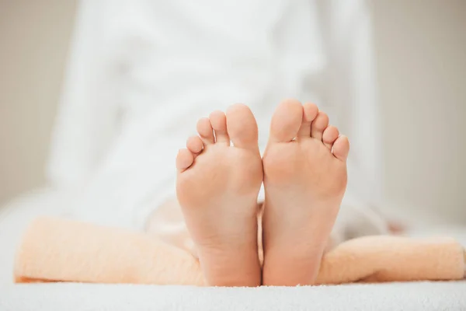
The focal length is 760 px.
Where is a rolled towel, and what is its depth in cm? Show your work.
Pixel: (182, 267)
Endpoints: (17, 255), (461, 261)
Span in pixels = √((461 - 17)² + (261 - 255)²) = 444 px
Real span ≈ 57.0 cm
Distance = focal length × real span / span in pixels = 760 × 57.0 / 444 = 97.6 cm
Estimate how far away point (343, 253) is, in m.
0.980
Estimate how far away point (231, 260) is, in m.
0.935
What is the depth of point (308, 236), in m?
0.941
